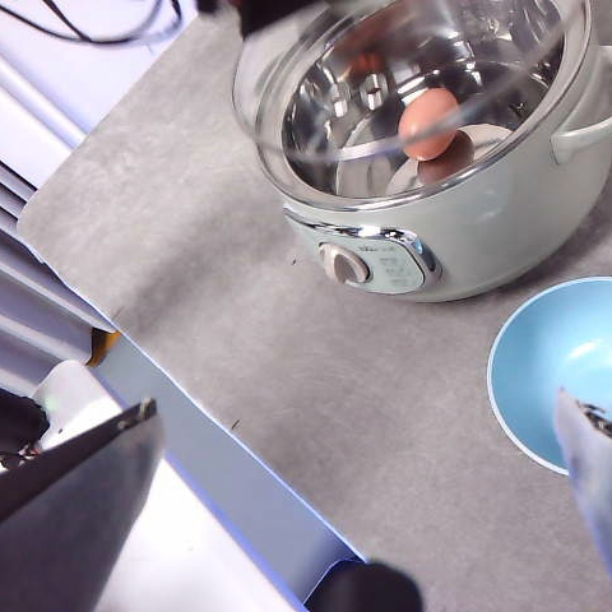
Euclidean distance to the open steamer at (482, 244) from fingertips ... 0.25 metres
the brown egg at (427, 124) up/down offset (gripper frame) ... up: 0.04 metres
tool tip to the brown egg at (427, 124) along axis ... 0.32 metres
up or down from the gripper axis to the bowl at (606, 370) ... down
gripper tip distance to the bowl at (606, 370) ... 0.28 metres
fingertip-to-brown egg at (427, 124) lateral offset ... right: 0.05 metres
